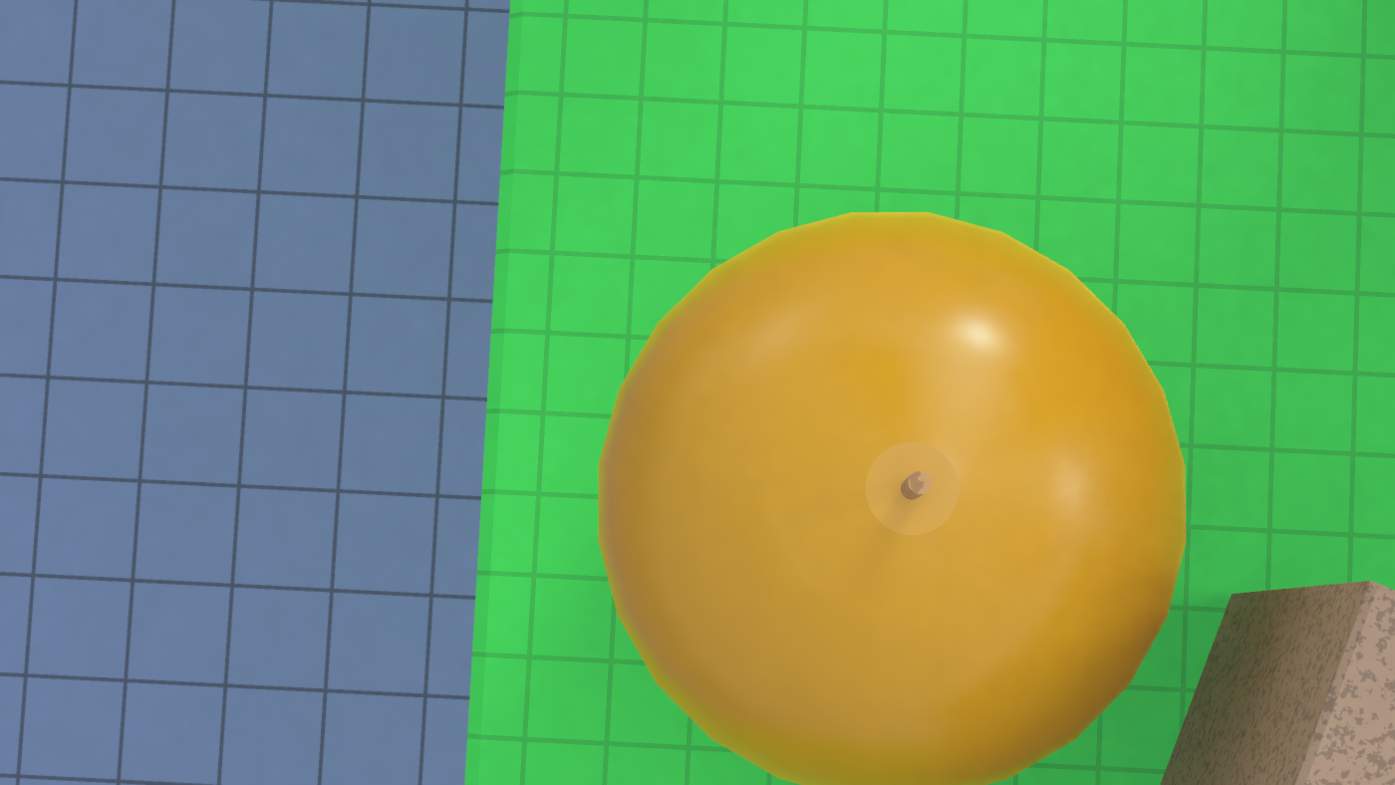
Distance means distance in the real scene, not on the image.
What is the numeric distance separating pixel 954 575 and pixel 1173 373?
0.081 m

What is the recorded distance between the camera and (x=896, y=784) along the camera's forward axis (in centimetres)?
30.8

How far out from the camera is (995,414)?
29.4 cm

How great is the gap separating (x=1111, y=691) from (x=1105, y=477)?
0.029 metres

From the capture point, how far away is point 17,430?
1.078 m

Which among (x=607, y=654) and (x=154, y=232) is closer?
(x=607, y=654)

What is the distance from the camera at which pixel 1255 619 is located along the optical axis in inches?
13.16

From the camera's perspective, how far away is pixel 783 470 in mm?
293

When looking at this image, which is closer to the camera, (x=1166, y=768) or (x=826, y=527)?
(x=826, y=527)

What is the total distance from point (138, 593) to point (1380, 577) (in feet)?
2.578

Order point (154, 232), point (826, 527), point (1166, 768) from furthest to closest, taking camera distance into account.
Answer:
point (154, 232) > point (1166, 768) > point (826, 527)

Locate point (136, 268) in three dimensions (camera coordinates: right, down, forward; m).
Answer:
(-0.233, -0.051, 1.085)

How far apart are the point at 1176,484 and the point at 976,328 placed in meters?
0.034

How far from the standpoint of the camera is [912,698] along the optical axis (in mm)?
296

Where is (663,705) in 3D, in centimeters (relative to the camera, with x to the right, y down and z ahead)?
(-0.5, 4.3, 35.5)

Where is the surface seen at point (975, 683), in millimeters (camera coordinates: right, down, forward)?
(31, 33, 296)

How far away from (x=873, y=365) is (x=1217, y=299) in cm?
8.5

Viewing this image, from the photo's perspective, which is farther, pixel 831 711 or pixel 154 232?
pixel 154 232

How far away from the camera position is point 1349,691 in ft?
0.923

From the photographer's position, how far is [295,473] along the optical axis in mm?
1076

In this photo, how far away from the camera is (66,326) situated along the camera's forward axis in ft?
3.550

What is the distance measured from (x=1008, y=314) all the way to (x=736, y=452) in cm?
3.5

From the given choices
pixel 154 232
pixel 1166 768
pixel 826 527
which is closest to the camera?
pixel 826 527
